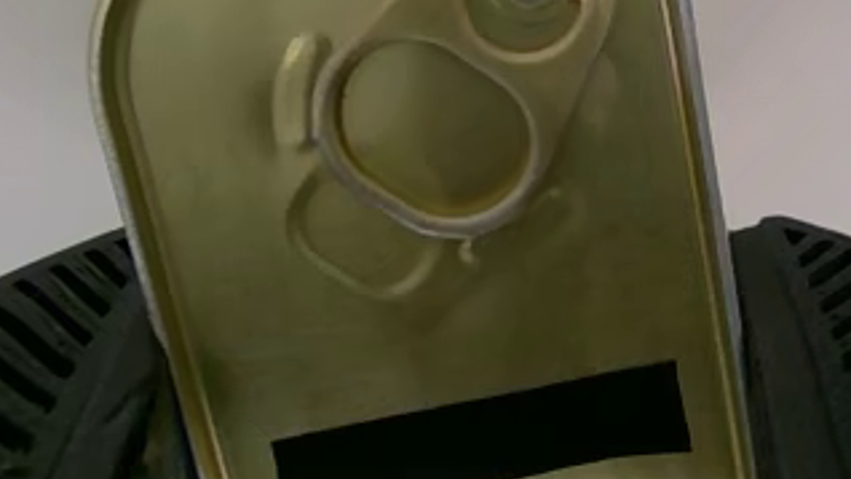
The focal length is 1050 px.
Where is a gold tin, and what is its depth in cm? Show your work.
Pixel: (448, 354)
Edge pixels: (177, 391), (728, 281)
Size in the image = √((728 - 177)² + (391 - 281)²) = 562 px
Real size ≈ 5.5 cm
Distance = focal length × real size / size in the image = 1050 × 5.5 / 562 = 10.3 cm
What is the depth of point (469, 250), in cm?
10.2
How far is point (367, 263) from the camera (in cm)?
10.1
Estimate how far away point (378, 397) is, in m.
0.103
